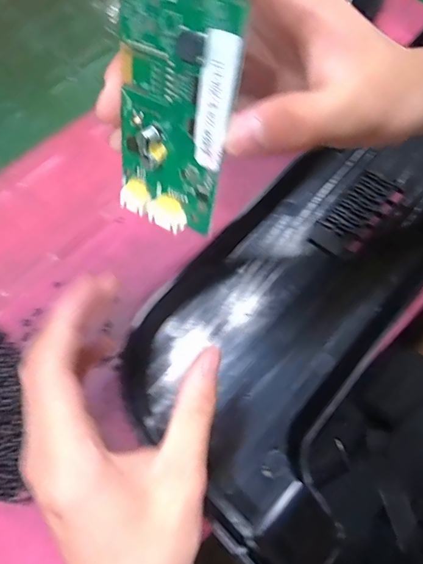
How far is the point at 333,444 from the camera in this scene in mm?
467

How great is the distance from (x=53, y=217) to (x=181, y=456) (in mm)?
248

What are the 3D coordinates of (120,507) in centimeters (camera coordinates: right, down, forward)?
(-3.5, 8.8, 18.1)

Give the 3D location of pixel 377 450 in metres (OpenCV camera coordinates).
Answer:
(0.174, 0.173, 0.455)

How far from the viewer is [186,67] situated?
0.446 ft

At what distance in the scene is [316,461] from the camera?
46.3 centimetres

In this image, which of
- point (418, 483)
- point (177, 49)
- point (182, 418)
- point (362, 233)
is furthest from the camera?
point (418, 483)

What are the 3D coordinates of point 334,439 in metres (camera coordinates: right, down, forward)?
(0.134, 0.167, 0.471)

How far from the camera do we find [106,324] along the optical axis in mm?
339

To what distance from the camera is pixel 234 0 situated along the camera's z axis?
0.375ft

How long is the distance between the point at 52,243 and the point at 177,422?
221 millimetres

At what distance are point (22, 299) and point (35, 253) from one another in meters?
0.04

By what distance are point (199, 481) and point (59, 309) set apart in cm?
9.8

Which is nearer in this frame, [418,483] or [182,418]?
[182,418]

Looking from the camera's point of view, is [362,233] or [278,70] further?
[362,233]

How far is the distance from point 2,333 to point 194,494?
8.59 inches

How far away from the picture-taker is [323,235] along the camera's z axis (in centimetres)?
34.3

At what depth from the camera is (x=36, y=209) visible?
368 mm

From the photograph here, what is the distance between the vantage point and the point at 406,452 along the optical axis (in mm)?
446

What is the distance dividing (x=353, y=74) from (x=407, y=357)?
1.424ft

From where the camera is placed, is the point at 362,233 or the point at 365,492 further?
the point at 365,492

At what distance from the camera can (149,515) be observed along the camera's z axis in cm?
18.7

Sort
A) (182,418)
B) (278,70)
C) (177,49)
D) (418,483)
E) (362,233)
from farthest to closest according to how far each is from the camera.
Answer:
(418,483)
(362,233)
(182,418)
(278,70)
(177,49)
